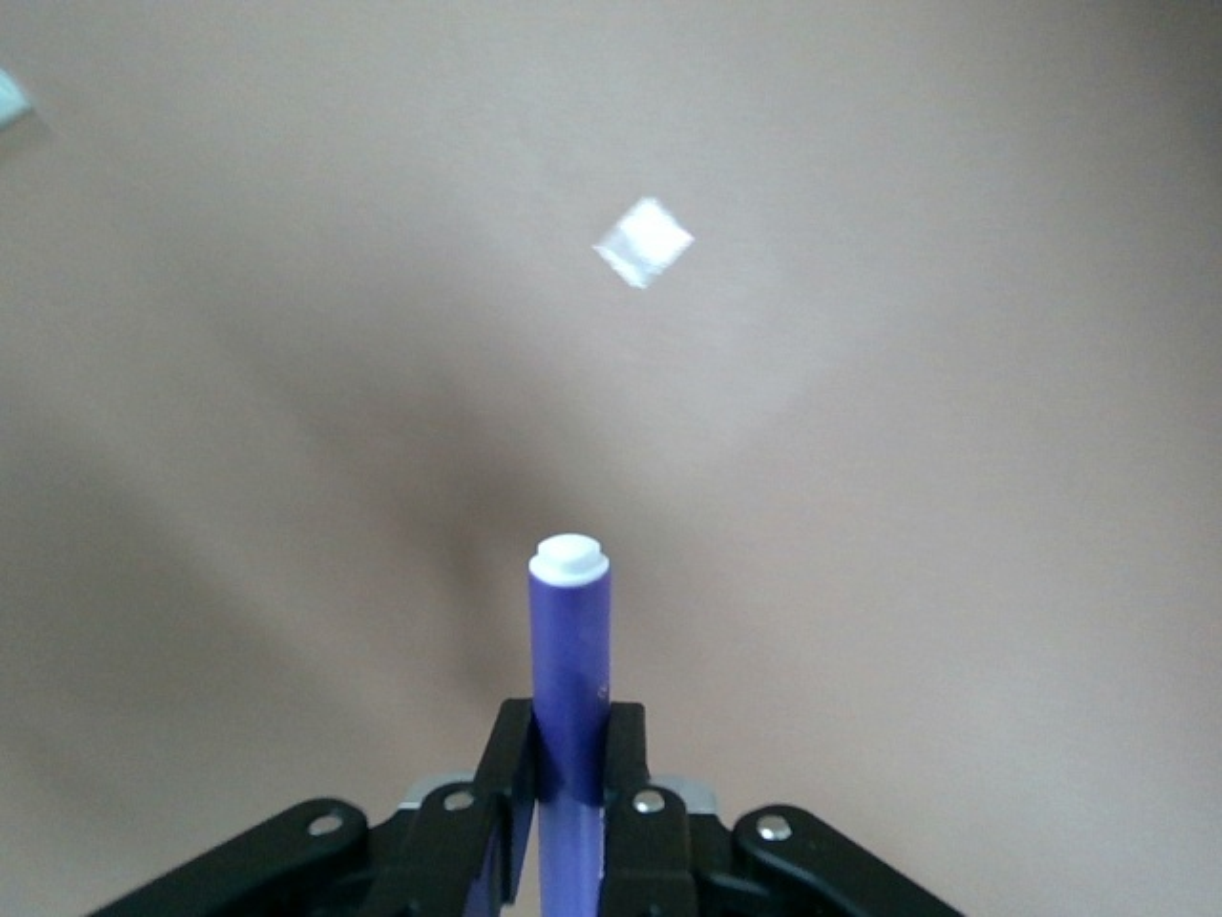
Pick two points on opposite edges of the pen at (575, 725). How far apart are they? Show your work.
Actual span ≈ 1.4 cm
Edge pixels: (535, 725), (606, 725)
Apparent span = 606 - 535 = 71 px
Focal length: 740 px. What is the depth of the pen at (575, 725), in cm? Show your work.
Distance = focal length * actual span / apparent span = 740 * 1.4 / 71 = 14.6 cm
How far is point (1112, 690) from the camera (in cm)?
35.5
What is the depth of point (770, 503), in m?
0.325
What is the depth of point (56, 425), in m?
0.300
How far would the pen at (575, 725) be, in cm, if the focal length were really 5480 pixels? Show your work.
Distance = focal length * actual span / apparent span = 5480 * 1.4 / 71 = 108.1 cm
